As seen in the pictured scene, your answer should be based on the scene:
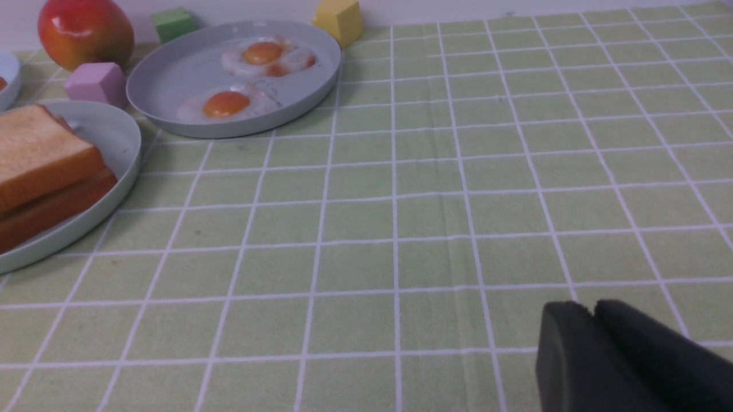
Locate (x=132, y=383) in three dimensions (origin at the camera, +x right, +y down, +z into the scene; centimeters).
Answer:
(-12.3, 8.4, 26.2)

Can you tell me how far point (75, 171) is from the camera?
0.338 meters

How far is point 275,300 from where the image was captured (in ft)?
0.963

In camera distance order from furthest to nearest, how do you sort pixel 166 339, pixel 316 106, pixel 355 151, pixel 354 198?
pixel 316 106 → pixel 355 151 → pixel 354 198 → pixel 166 339

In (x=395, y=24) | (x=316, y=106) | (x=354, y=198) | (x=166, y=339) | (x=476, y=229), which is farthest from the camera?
(x=395, y=24)

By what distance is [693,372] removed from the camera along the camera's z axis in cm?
8.5

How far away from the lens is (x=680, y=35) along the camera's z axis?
1.568 ft

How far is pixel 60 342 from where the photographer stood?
0.930 ft

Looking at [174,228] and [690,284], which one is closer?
[690,284]

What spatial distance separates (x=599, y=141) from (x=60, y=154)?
365 mm

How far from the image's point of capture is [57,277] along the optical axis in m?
0.318

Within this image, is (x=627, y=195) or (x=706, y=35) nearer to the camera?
(x=627, y=195)

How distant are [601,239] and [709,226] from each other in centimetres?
6.5

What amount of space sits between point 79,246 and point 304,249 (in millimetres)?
149

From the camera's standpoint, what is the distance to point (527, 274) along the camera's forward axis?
0.293 m

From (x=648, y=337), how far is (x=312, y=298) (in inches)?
8.61

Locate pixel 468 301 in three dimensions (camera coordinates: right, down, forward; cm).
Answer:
(5.0, 4.7, 28.3)

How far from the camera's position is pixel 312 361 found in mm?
263

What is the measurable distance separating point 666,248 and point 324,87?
28.0cm

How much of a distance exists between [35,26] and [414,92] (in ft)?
1.377

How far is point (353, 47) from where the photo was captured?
1.690 ft

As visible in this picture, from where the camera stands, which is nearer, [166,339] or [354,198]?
[166,339]

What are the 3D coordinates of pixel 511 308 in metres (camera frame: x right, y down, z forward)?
(0.071, 0.050, 0.277)
